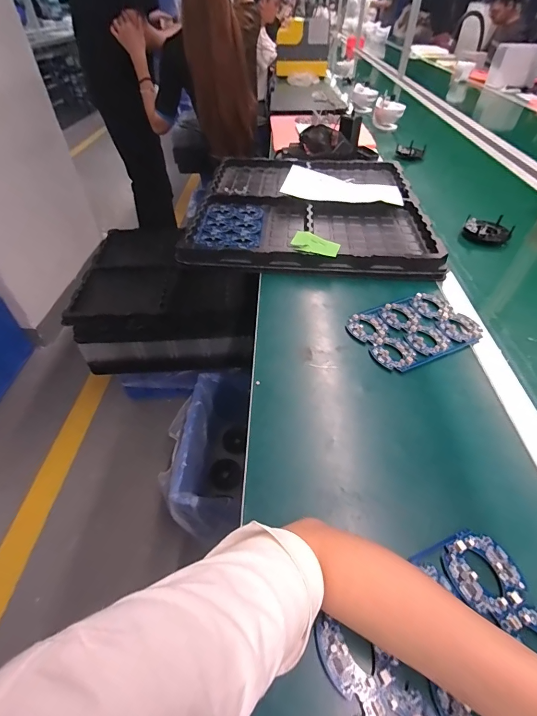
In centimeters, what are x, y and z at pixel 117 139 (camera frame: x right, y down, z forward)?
(-74.3, -107.4, 167.6)

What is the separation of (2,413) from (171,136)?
6.594 feet

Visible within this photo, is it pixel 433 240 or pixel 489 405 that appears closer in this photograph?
pixel 489 405

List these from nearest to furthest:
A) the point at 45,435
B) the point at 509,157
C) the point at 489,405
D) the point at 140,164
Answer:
the point at 489,405 < the point at 509,157 < the point at 45,435 < the point at 140,164

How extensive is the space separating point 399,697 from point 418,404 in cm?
31.4

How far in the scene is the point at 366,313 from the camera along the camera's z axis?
1.967 feet

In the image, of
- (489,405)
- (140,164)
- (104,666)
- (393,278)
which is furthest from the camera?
(140,164)

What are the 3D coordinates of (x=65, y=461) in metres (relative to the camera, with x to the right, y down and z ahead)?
(-0.740, 0.378, 1.249)

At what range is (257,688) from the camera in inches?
7.10

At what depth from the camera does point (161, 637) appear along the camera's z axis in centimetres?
15.3

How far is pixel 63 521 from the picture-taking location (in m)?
1.053

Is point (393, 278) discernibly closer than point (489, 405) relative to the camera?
No

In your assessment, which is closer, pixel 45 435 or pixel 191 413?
pixel 191 413

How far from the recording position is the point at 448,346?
53.6 centimetres

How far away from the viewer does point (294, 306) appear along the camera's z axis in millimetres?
718

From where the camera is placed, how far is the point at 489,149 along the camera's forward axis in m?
1.305

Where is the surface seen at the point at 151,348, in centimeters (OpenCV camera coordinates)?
(-35.8, -2.9, 104.5)

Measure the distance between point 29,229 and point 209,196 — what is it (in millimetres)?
839

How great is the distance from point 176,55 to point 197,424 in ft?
4.293

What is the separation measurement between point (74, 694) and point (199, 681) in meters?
0.055

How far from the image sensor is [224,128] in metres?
1.254

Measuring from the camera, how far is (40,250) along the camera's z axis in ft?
4.420

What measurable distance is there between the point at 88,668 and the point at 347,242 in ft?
2.484
